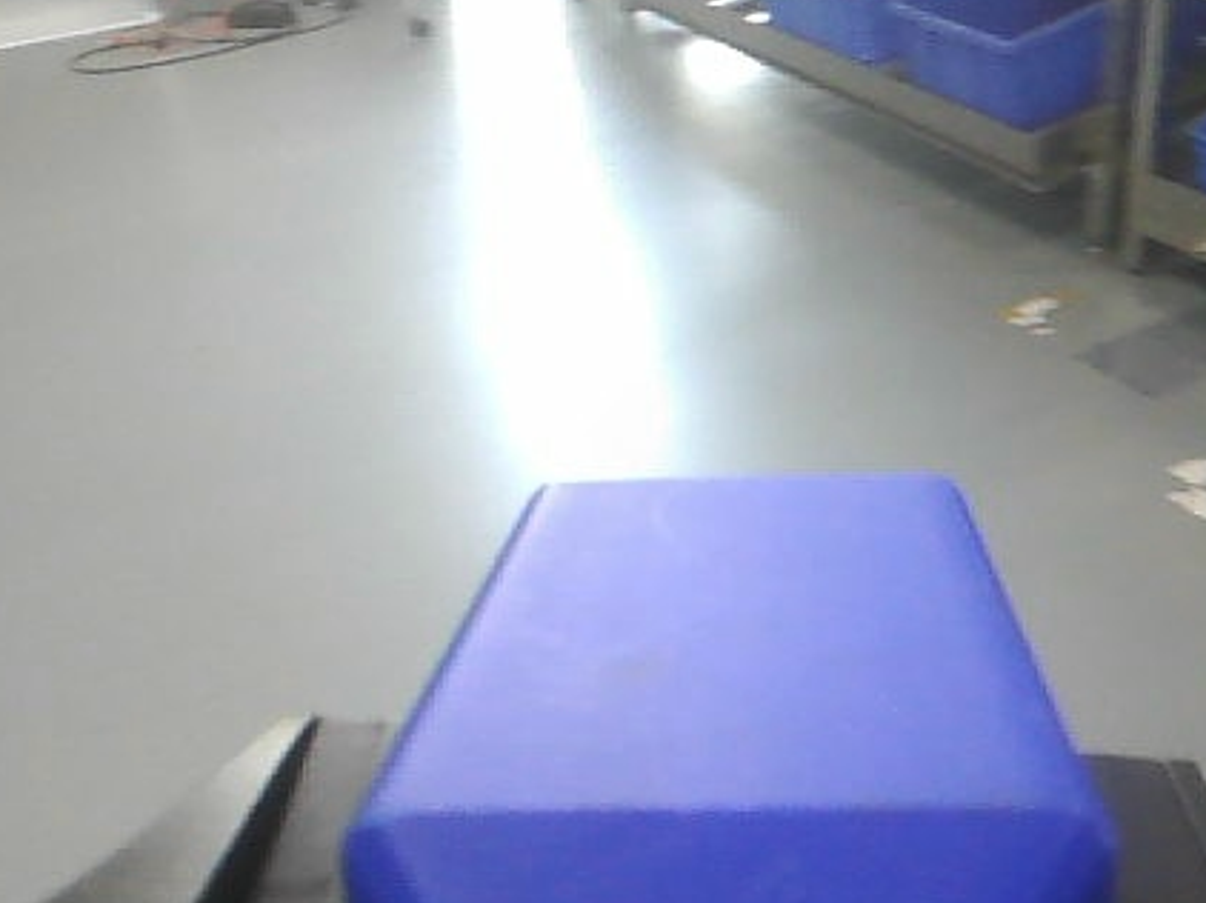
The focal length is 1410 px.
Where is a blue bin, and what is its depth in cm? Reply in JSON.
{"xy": [727, 855], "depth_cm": 7.7}
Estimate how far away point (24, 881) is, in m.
1.420
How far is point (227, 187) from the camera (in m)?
2.978
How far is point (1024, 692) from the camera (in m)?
0.091
